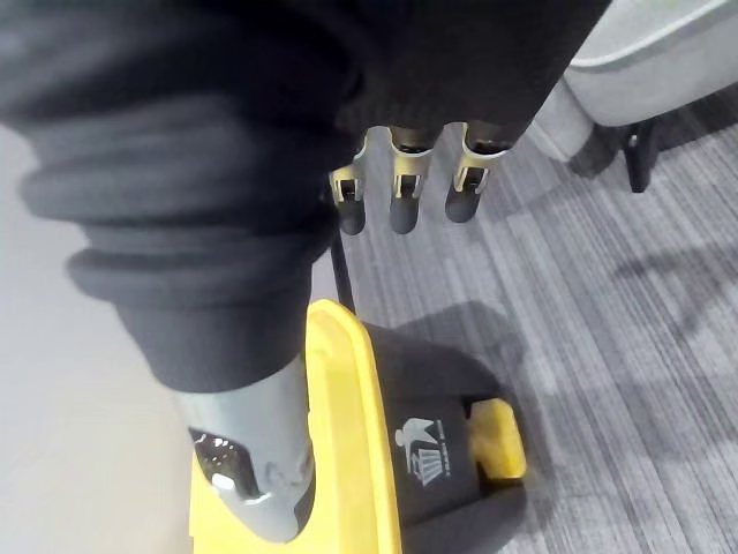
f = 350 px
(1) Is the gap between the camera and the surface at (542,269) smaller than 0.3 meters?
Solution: No
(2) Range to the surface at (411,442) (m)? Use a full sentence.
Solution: The surface at (411,442) is at a depth of 0.37 meters.
